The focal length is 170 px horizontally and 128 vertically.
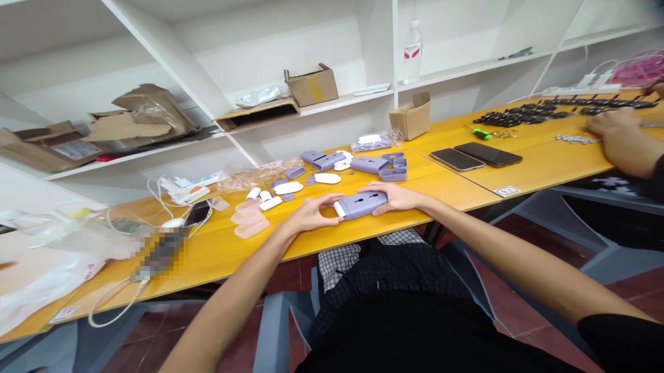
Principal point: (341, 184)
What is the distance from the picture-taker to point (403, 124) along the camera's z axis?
0.654 meters

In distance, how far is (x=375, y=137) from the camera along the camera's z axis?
0.693m

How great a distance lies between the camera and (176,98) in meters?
0.665

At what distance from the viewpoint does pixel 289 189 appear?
0.560 m

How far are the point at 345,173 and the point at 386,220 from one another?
0.273 m

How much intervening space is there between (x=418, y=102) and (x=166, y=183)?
1.156 meters

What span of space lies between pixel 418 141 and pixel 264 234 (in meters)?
0.698

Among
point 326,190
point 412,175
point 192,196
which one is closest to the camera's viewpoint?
point 412,175

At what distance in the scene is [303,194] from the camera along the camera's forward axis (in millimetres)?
578

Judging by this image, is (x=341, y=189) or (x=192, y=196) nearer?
(x=341, y=189)

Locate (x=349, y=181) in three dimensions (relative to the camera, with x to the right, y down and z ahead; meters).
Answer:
(0.026, -0.014, 0.548)

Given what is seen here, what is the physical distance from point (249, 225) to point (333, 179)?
293 millimetres

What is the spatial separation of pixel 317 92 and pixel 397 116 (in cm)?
41.0

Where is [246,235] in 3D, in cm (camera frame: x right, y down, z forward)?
(-23.7, 16.8, 41.3)

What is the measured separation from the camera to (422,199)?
13.38 inches

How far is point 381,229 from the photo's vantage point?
0.369 metres

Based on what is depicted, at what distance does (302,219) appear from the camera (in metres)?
0.361

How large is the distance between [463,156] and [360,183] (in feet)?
1.095

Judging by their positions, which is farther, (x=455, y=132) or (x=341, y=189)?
(x=455, y=132)

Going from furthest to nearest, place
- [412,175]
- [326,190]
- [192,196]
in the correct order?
[192,196], [326,190], [412,175]

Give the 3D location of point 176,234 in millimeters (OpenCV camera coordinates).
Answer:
(-462, 186, 467)

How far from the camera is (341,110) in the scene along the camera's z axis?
0.956m
